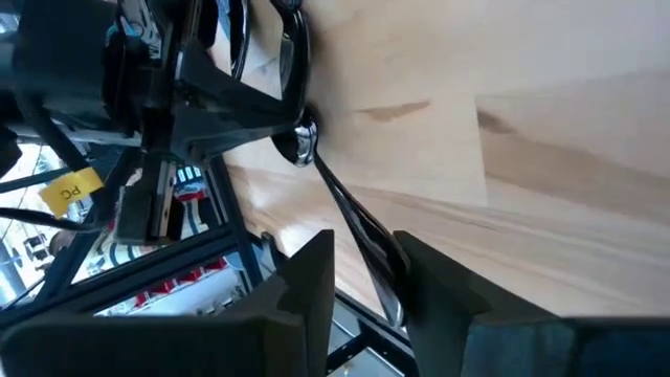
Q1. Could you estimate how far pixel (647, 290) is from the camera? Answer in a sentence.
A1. Pixel (647, 290) lies at roughly 3.8 in from the camera.

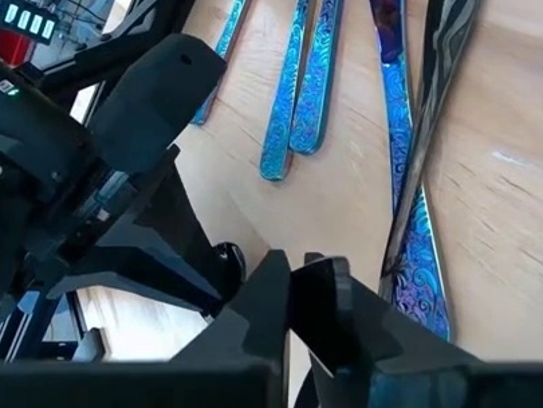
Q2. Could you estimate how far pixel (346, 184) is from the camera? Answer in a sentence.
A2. Pixel (346, 184) lies at roughly 7.5 in from the camera.

